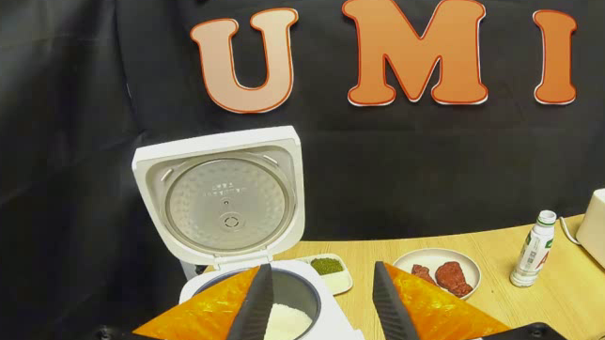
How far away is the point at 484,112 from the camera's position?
62.2 cm

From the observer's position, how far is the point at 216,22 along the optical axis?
72.7 cm

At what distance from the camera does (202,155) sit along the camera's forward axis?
1.254 feet

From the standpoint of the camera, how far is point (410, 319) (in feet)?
0.305

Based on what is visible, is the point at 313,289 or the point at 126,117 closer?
the point at 313,289

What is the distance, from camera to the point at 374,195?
2.634ft

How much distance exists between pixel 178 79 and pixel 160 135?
0.776ft

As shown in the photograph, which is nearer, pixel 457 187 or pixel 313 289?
pixel 313 289

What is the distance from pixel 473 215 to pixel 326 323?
1.955ft

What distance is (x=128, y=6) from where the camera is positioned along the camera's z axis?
74.1cm

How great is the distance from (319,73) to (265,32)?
195 mm

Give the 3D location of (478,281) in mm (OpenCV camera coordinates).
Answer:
(347, 263, 491)

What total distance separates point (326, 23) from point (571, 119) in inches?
27.71

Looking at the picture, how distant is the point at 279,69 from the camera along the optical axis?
0.736 meters

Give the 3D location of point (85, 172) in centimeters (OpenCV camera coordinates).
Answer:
(-61.2, 2.2, 69.0)

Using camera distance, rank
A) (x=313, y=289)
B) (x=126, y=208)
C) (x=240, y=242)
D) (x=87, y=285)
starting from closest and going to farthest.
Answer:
(x=313, y=289), (x=240, y=242), (x=87, y=285), (x=126, y=208)

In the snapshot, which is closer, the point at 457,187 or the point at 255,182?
the point at 255,182

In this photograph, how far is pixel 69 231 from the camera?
0.609 m

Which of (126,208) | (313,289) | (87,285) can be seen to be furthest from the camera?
(126,208)

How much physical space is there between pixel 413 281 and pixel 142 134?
1040mm

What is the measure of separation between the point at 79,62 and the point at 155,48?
0.865 feet

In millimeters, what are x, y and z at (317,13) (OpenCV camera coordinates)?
(32, -436, 647)

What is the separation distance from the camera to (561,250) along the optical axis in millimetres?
521
